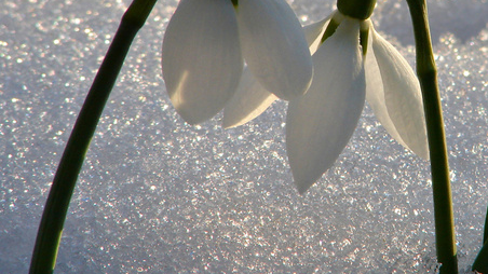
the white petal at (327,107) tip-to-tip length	0.9 inches
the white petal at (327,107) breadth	0.3 inches
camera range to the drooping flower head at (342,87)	5.9 inches
